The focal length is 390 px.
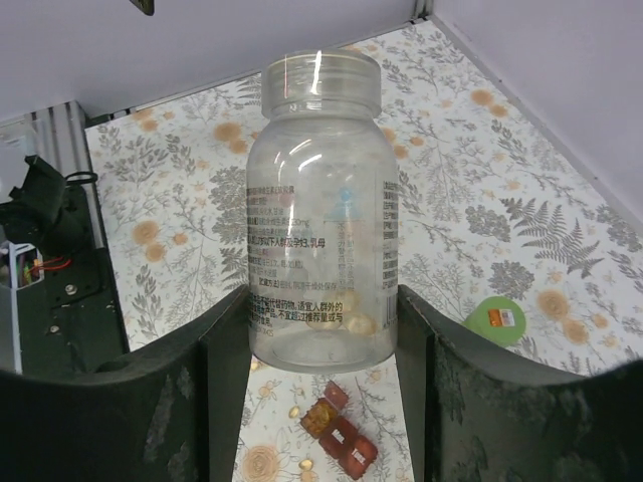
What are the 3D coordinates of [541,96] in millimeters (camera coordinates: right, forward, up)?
(367, 664, 253)

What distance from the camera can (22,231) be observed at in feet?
1.534

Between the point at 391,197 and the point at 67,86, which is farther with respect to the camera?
the point at 67,86

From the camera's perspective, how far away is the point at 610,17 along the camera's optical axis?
0.519 metres

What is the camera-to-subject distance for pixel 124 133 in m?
0.679

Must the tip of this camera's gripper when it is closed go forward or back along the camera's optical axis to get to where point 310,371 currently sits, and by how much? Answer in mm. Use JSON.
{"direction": "back", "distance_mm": 36}

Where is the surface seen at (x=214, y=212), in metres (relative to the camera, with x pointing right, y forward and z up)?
(-0.167, 0.593, 0.050)

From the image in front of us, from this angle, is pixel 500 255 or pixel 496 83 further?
pixel 496 83

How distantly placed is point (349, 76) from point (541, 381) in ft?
0.302

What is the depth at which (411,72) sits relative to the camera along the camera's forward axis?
28.84 inches

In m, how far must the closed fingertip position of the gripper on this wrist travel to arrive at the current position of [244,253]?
0.425

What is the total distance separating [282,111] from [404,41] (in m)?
0.774

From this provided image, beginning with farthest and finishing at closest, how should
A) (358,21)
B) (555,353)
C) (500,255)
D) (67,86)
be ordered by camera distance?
(358,21) > (67,86) > (500,255) > (555,353)

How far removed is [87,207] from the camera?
1.952ft

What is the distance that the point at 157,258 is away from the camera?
1.833 feet

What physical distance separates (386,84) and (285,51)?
0.794 ft

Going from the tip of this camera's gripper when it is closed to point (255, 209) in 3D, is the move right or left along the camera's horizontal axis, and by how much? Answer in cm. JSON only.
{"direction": "left", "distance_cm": 1.9}

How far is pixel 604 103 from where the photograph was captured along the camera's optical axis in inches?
22.31

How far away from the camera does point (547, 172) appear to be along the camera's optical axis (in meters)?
0.615

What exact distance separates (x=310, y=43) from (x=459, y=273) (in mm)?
584

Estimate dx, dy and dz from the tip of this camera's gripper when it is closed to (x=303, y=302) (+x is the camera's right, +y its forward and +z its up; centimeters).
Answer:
(-0.4, -3.8, 0.3)

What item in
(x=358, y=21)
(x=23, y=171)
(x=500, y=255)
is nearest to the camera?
(x=23, y=171)

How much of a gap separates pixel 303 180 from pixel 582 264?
0.560 metres

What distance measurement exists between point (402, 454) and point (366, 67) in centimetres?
43.2

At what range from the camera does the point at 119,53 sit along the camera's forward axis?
687 millimetres

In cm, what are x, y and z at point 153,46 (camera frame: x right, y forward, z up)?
(-30.9, 70.0, 35.7)

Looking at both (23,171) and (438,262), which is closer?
(23,171)
